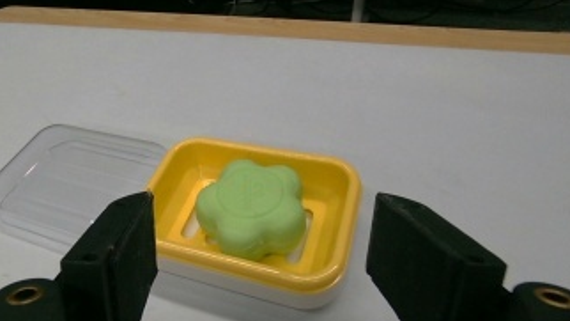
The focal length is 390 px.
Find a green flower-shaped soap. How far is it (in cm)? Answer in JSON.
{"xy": [250, 208], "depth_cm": 21.1}
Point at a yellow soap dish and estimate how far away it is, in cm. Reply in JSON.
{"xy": [257, 279], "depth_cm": 20.1}
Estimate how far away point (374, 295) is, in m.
0.220
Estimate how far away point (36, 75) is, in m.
0.424
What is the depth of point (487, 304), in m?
0.069
